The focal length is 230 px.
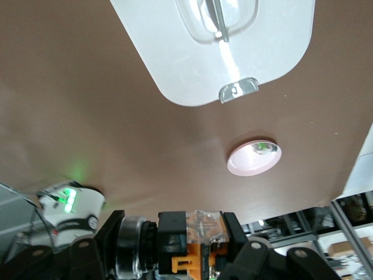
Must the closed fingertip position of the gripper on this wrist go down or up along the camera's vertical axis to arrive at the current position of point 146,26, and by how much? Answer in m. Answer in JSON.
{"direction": "up", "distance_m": 0.207}

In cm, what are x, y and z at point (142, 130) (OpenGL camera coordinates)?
(-12.4, 3.2, -62.1)

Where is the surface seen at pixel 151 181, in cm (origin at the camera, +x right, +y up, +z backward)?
(-13.1, -13.8, -81.0)

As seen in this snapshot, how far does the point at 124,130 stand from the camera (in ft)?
2.001

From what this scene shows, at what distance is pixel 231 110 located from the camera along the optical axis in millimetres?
608

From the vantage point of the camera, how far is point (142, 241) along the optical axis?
125mm

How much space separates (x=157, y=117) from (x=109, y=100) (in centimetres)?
12.9

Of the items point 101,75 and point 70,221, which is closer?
point 101,75

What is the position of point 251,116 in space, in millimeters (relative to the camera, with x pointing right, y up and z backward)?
(176, 72, -637)

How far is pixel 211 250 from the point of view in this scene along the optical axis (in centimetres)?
12.3

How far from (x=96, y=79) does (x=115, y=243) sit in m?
0.439

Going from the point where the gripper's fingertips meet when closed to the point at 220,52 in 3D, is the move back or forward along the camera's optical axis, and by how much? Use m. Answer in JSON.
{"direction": "forward", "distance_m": 0.155}

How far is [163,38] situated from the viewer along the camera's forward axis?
29.4 centimetres

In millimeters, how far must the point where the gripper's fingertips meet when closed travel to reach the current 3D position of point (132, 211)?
864

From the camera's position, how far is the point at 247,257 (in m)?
0.102

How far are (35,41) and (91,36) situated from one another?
0.337 feet

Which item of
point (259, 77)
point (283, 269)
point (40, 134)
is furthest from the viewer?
point (40, 134)

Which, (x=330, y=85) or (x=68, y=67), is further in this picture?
(x=330, y=85)

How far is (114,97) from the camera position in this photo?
1.731 feet

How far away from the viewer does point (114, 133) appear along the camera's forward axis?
0.613m

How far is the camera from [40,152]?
0.629 metres

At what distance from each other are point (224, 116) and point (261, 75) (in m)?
0.267

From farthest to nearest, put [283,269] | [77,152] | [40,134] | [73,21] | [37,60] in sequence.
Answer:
1. [77,152]
2. [40,134]
3. [37,60]
4. [73,21]
5. [283,269]

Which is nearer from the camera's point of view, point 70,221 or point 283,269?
point 283,269

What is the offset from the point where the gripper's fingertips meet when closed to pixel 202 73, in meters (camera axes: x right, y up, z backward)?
(0.032, 0.166, -0.176)

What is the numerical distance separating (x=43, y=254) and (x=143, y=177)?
0.692 meters

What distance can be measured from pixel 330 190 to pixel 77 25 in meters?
1.189
